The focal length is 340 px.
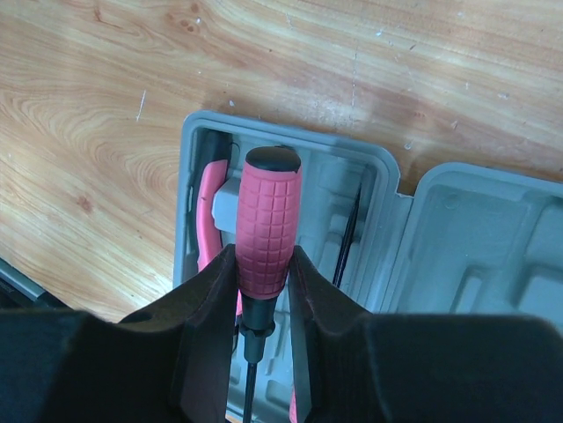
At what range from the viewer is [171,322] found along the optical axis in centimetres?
6.9

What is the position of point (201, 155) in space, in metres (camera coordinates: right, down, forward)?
(-0.044, -0.030, 0.195)

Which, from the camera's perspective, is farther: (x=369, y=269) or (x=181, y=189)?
(x=181, y=189)

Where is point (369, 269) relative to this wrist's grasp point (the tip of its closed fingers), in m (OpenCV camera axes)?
(0.052, 0.011, 0.024)

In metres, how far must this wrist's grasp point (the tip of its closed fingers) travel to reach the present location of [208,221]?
0.069

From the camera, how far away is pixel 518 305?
158mm

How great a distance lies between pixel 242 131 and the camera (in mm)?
179

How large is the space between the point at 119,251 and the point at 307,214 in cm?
17.0

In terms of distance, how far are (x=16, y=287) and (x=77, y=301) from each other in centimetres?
9.1

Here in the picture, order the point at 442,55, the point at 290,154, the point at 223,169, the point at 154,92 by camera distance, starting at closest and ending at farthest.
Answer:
the point at 290,154 → the point at 442,55 → the point at 223,169 → the point at 154,92

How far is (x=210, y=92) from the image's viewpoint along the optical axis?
209 millimetres

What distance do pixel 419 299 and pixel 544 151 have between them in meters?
0.092

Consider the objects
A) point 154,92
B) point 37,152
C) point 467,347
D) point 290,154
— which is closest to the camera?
point 467,347

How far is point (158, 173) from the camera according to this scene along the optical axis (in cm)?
24.1

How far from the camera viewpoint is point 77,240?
295 mm

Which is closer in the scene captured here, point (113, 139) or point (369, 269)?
point (369, 269)

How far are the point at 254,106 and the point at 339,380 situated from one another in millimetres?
175

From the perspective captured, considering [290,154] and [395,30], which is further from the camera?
[395,30]

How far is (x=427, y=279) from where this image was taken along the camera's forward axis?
0.588ft

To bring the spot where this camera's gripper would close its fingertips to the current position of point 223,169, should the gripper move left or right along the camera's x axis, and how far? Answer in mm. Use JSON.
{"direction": "left", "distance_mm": 26}

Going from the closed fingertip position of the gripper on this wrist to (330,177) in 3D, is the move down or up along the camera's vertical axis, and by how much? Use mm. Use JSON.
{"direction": "up", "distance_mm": 37}

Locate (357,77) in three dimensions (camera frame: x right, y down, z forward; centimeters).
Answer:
(4.0, -6.7, 17.4)

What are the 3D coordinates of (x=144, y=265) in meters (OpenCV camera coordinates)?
(-0.106, 0.045, 0.270)

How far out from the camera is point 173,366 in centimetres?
5.4

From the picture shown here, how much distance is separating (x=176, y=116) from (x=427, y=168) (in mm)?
156

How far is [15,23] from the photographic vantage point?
0.259m

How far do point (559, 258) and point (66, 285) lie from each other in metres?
0.369
